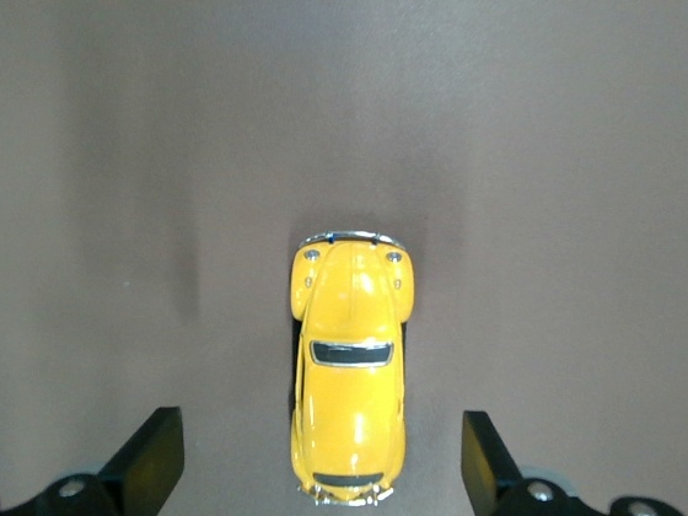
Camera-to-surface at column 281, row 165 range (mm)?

The camera is 187 millimeters from the surface at column 281, row 165.

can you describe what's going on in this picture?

a yellow toy car with rounded fenders and shiny bumpers sits on a plain grey surface, seen from above. two black gripper fingers poke in from the bottom corners, one on either side of the car.

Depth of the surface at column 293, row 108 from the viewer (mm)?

Somewhere near 183 millimeters.

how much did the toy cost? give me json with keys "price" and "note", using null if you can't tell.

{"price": null, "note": "can't tell the price from the photo"}

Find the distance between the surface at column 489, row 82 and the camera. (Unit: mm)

I'd estimate 183 millimeters.

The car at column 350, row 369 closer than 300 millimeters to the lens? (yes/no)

Yes.

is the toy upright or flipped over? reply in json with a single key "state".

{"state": "upright"}

